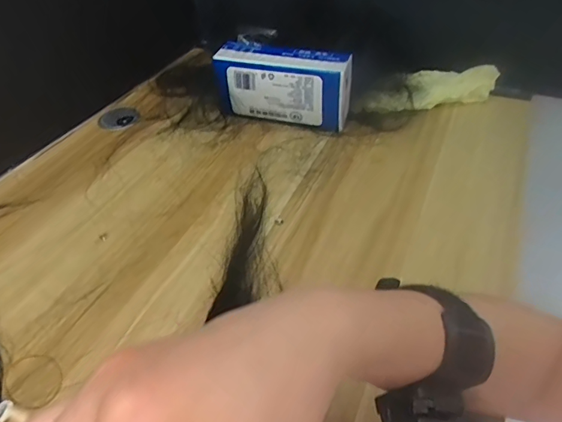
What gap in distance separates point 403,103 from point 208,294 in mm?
387

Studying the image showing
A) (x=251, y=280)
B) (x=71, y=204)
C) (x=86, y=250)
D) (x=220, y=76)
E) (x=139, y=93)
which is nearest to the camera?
(x=251, y=280)

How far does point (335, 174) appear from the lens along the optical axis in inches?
20.82

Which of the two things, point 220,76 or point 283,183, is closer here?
point 283,183

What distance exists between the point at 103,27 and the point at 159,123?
1.146ft

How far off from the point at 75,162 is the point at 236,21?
18.39 inches

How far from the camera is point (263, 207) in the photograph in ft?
1.640

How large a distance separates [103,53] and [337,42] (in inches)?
18.02

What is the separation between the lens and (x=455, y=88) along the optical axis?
2.084ft

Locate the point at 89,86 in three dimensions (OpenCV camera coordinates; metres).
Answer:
(-0.383, -0.249, 0.889)

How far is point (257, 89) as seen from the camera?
59.4 cm

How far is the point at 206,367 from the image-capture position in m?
0.146

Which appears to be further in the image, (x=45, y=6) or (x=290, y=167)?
(x=45, y=6)

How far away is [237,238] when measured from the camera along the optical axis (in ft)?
1.473

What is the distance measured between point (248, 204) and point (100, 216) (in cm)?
16.3

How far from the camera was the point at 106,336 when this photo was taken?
393mm

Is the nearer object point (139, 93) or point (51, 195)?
point (51, 195)

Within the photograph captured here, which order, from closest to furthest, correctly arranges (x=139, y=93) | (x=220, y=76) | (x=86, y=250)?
1. (x=86, y=250)
2. (x=220, y=76)
3. (x=139, y=93)

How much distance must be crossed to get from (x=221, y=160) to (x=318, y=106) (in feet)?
0.481

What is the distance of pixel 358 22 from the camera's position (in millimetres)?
646

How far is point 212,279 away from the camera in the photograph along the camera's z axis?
1.375 feet

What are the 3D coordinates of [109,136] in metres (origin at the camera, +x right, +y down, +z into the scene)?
(-0.236, -0.103, 0.612)

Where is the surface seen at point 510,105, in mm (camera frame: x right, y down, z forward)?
(327, -151, 633)
